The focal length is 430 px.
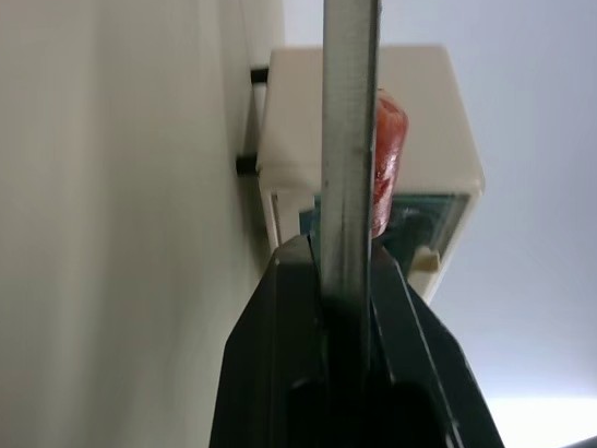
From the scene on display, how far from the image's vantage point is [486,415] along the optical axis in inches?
2.24

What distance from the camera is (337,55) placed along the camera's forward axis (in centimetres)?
5.7

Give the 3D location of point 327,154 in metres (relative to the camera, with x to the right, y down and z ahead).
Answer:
(0.004, -0.010, 0.060)

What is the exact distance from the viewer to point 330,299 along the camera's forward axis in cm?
6.3

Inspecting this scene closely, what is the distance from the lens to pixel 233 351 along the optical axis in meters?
0.065

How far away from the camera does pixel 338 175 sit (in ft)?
0.197

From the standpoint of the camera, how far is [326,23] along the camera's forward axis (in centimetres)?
5.7

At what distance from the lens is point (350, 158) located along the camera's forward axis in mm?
59

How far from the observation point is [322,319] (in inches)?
2.47

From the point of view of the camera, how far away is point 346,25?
5.6cm
